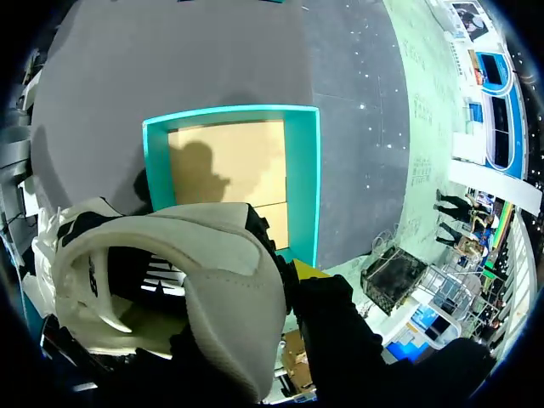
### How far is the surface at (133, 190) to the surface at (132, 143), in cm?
around 11.3 centimetres

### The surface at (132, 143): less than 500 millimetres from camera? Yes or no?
yes

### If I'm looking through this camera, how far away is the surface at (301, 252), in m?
around 0.441 metres

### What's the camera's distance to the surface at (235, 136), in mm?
around 387 millimetres

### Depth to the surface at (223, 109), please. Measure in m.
around 0.242 metres

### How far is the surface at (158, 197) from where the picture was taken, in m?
around 0.261 metres

